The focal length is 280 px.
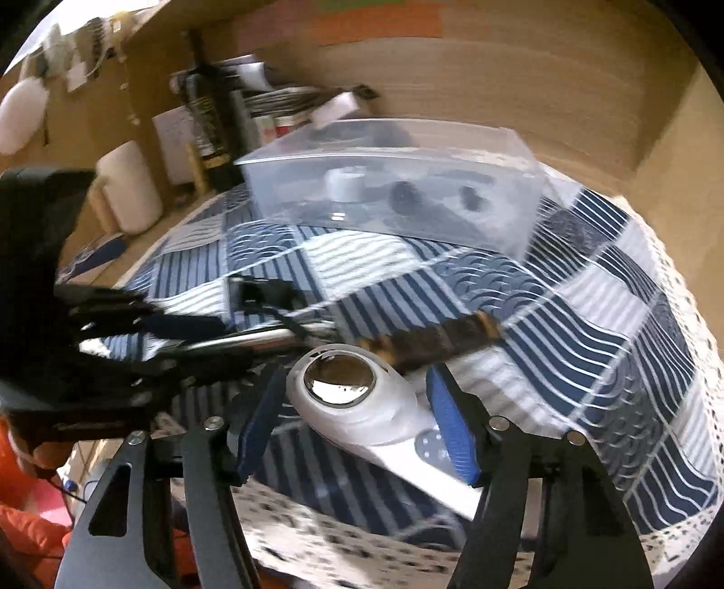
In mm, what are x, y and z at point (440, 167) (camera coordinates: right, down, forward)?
(58, -89, 167)

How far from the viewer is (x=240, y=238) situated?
256 millimetres

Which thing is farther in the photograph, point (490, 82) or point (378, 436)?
point (490, 82)

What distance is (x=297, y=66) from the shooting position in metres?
0.344

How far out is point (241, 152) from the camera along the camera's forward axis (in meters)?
0.354

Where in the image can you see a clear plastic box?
[394, 186]

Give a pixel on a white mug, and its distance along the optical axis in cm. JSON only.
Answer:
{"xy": [127, 190], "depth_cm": 29.3}

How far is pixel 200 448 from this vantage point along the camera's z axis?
0.198 feet

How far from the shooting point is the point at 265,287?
184mm

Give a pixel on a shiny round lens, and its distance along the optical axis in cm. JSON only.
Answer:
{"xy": [339, 380], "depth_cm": 10.9}

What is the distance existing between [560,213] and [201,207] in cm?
45.9

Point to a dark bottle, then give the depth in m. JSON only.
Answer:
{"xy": [213, 113], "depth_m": 0.282}

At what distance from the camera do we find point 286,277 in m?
0.206

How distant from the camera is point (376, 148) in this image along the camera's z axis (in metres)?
0.326

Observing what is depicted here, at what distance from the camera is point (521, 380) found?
0.128 metres

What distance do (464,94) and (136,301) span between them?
0.444 metres

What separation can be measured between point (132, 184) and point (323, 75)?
13.73 inches

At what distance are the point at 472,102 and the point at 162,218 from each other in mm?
505

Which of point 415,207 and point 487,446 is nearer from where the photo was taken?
point 487,446

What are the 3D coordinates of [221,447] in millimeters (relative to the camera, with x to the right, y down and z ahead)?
(-39, 43, 66)

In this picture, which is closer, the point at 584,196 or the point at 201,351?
the point at 201,351
